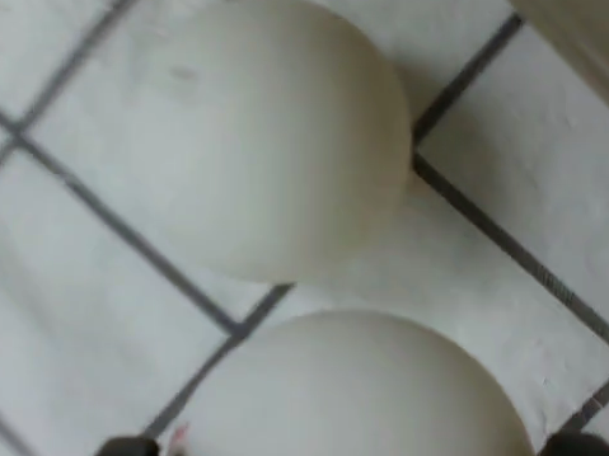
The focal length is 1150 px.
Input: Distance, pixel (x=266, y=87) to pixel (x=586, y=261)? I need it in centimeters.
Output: Around 6.2 centimeters, point to point.
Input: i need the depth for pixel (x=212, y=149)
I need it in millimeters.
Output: Somewhere near 149 millimeters.
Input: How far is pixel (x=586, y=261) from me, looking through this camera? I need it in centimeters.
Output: 17.8 centimeters from the camera.
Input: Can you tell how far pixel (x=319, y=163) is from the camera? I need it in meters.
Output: The camera is 0.149 meters from pixel (x=319, y=163).
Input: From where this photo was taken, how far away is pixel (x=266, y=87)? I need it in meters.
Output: Pixel (x=266, y=87) sits about 0.148 meters away.
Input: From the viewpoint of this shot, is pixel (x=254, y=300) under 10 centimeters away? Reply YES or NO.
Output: NO.
